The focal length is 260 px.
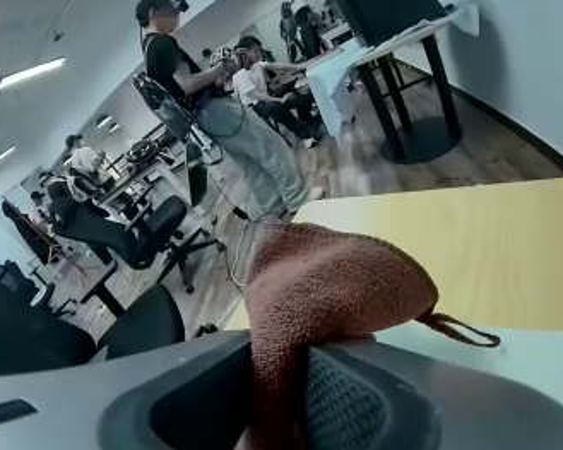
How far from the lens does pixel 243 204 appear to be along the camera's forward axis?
2.377 meters

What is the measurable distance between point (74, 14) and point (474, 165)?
5.611 m

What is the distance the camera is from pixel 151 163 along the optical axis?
2.329 meters

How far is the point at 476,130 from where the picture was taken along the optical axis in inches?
52.37

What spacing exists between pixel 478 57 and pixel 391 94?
2.126ft

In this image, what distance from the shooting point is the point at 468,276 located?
8.18 inches

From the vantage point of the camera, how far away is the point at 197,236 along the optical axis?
7.645 feet

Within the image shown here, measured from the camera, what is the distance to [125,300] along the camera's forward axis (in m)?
2.208

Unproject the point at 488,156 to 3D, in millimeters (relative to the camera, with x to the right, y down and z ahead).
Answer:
(1131, -349, 1158)

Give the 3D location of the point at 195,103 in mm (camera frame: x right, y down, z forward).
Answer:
(-486, -682, 1322)

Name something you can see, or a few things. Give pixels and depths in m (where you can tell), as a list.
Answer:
- board (553, 384)
- bunched brown cloth (324, 281): 0.101 m

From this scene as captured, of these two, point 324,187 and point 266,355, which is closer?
point 266,355

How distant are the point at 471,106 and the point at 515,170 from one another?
795 mm

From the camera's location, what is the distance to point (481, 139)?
1261 mm

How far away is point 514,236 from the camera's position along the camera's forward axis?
0.655 feet

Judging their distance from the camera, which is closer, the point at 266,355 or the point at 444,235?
the point at 266,355

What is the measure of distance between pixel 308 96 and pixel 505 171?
1.909 metres

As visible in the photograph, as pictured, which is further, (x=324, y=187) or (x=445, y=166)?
(x=324, y=187)
